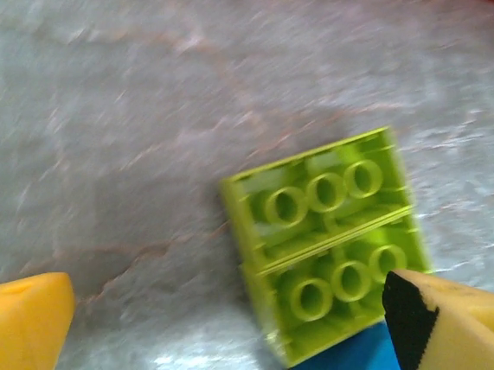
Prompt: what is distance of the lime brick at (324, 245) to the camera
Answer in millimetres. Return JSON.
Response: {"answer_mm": 116}

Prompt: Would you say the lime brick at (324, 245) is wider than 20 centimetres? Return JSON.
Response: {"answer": false}

